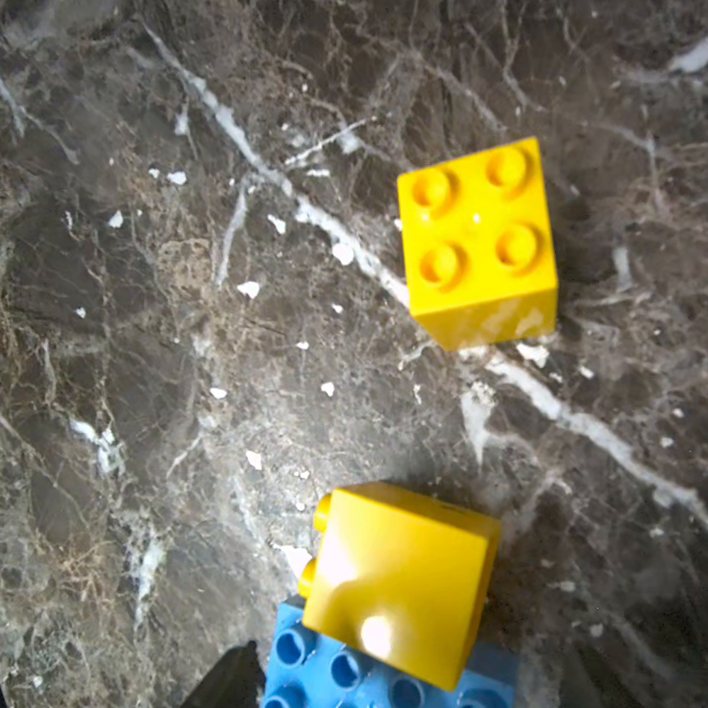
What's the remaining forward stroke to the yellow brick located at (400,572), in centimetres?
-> 1.9 cm
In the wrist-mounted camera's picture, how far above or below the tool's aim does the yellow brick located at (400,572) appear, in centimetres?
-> up by 0.5 cm
